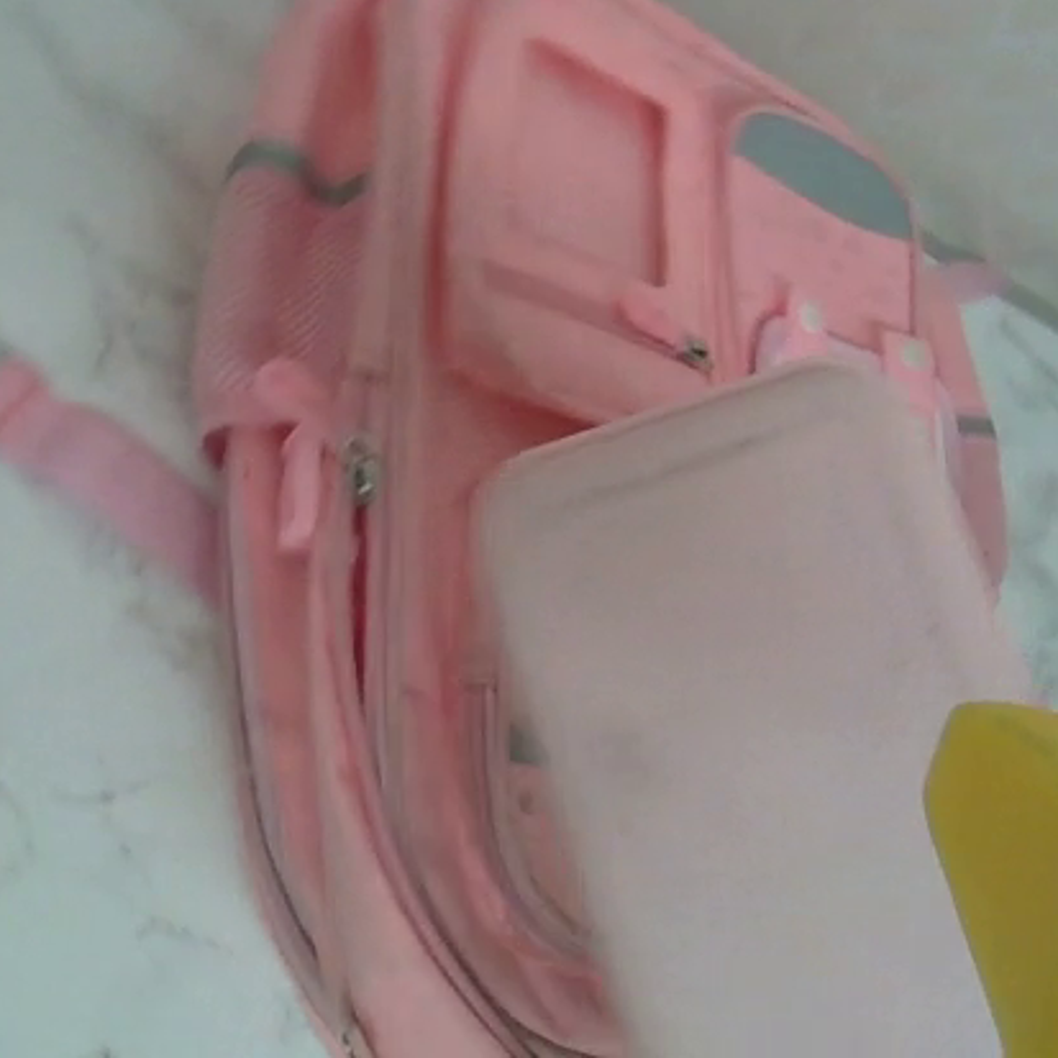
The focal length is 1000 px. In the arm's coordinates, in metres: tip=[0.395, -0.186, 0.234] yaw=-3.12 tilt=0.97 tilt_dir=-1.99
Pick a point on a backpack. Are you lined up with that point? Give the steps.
Backpack: pixel (575, 188)
Going straight down, the gripper lands at: (3, 767)
Gap right in the image ≈ 0.142 m
Gap up in the image ≈ 0.189 m
Image right, in the arm's axes = (cos(yaw), sin(yaw)) = (cos(-3.12), sin(-3.12)) = (-1.000, -0.022)
Image up, in the arm's axes = (-sin(yaw), cos(yaw)) = (0.022, -1.000)
Move = gap right · image right + gap up · image up = 0.142 · (-1.000, -0.022) + 0.189 · (0.022, -1.000) = (-0.138, -0.192) m
Target = tip + move = (0.395, -0.186) + (-0.138, -0.192) = (0.257, -0.378) m
Distance to move = √((-0.138)² + (-0.192)²) = 0.236 m
Lined up (within 0.02 m)? 0.236 ≥ 0.02, so no
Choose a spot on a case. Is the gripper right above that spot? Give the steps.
Case: pixel (751, 675)
Going straight down, the gripper lands at: (3, 767)
Gap right in the image ≈ 0.125 m
Gap up in the image ≈ 0.021 m
Image right, in the arm's axes = (cos(yaw), sin(yaw)) = (cos(-3.12), sin(-3.12)) = (-1.000, -0.022)
Image up, in the arm's axes = (-sin(yaw), cos(yaw)) = (0.022, -1.000)
Move = gap right · image right + gap up · image up = 0.125 · (-1.000, -0.022) + 0.021 · (0.022, -1.000) = (-0.125, -0.024) m
Target = tip + move = (0.395, -0.186) + (-0.125, -0.024) = (0.270, -0.210) m
Distance to move = √((-0.125)² + (-0.024)²) = 0.127 m
Lined up (within 0.02 m)? 0.127 ≥ 0.02, so no
